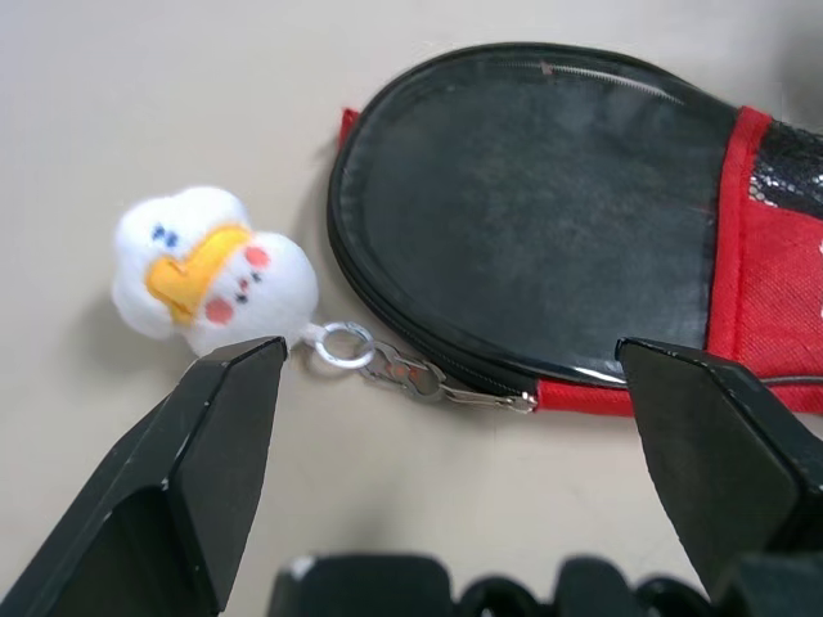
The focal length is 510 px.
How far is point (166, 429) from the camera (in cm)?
6.5
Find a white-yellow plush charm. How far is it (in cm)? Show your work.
Location: (215, 282)
Opposite edges: (114, 281), (306, 259)
Span in the image = √((306 - 114)² + (281 - 259)²) = 193 px
True span ≈ 6.1 cm
Distance = focal length · true span / span in the image = 510 · 6.1 / 193 = 16.1 cm
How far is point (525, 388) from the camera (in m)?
0.168
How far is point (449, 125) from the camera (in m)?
0.229
